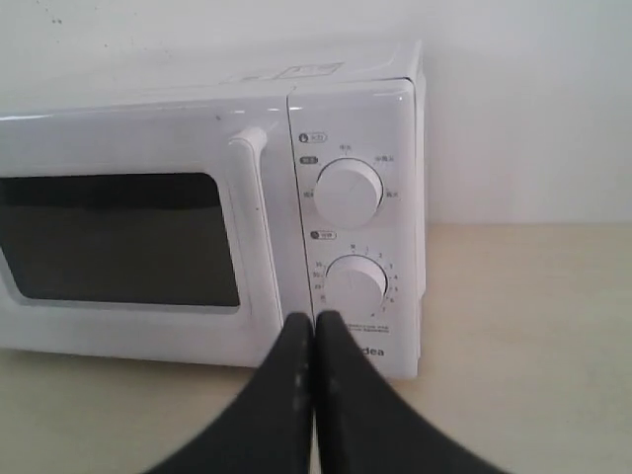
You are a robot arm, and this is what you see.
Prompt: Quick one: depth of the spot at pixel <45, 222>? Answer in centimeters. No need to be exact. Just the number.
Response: 42

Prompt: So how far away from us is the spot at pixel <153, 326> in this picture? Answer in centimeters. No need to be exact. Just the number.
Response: 43

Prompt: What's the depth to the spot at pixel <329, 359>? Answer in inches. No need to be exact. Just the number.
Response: 4

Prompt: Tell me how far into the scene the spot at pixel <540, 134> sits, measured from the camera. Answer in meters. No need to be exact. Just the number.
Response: 0.63

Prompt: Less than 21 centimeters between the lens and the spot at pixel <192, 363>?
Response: no

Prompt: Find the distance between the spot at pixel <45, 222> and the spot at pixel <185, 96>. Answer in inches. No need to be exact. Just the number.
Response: 7

